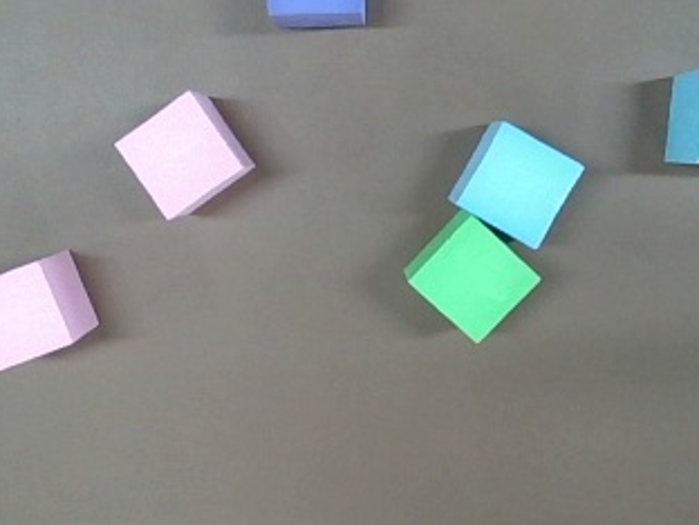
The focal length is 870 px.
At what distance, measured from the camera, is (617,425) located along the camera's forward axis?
2.080 ft

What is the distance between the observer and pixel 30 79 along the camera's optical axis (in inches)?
24.07

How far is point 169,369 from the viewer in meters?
0.638

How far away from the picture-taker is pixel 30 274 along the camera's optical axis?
56.8 centimetres

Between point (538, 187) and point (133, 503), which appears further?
point (133, 503)

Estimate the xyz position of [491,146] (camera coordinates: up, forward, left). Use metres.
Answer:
(0.073, 0.551, -0.089)

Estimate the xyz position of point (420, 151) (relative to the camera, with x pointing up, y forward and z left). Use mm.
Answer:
(78, 612, -49)

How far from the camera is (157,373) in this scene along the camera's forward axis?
2.095 ft

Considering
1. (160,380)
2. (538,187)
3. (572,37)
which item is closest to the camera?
(538,187)

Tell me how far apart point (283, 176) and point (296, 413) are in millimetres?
174

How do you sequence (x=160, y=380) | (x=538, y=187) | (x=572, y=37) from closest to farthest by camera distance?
(x=538, y=187) < (x=572, y=37) < (x=160, y=380)

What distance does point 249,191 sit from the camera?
2.029 feet

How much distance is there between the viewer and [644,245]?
616mm

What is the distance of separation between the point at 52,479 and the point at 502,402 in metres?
0.343

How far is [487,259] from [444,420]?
14.2cm

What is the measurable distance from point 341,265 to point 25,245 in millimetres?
230

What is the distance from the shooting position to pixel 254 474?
64.7cm

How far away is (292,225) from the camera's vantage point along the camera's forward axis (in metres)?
0.621

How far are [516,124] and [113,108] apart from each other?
0.930 ft

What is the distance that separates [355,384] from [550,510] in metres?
0.173

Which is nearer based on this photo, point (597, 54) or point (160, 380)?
point (597, 54)

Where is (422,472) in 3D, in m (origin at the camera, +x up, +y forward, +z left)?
(-0.156, 0.643, -0.054)

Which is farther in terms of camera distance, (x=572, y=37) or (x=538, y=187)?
(x=572, y=37)
